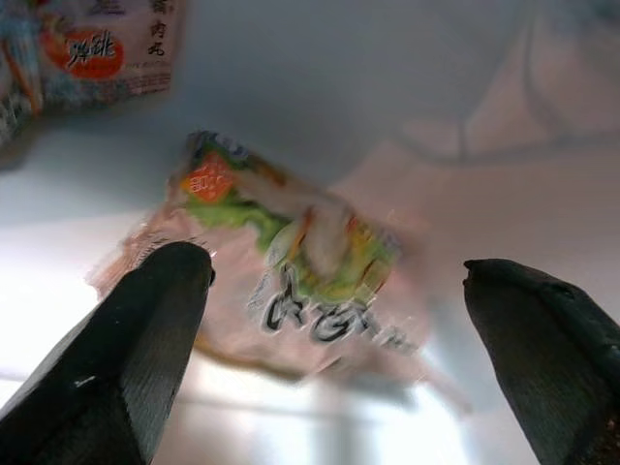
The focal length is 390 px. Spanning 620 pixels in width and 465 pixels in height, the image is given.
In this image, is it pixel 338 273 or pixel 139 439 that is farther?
pixel 338 273

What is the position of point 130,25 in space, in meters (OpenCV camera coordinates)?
(-0.077, -0.087, 0.166)

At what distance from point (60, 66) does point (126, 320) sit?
0.476 feet

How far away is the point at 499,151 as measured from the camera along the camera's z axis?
22.9 centimetres

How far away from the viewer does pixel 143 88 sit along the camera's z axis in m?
0.190

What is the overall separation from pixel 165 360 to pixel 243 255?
0.265ft

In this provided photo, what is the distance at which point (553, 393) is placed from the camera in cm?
6.9

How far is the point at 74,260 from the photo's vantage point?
14.0 cm

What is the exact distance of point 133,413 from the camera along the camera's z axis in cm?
6.1

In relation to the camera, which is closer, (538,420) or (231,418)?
(538,420)

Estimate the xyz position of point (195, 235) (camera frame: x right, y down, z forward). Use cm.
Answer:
(-4.3, 0.3, 14.6)

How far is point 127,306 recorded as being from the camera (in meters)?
0.066

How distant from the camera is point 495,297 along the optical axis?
0.089 meters

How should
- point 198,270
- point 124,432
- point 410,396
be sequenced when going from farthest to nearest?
point 410,396, point 198,270, point 124,432

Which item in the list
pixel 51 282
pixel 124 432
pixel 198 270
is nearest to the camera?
pixel 124 432

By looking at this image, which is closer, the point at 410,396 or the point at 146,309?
the point at 146,309

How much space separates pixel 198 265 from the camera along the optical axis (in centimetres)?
8.7

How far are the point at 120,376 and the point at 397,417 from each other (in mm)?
160

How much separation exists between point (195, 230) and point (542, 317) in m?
0.116

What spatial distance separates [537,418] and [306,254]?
4.23 inches

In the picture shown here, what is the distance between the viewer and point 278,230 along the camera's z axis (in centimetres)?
16.7

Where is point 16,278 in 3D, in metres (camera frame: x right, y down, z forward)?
(-0.095, 0.016, 0.127)
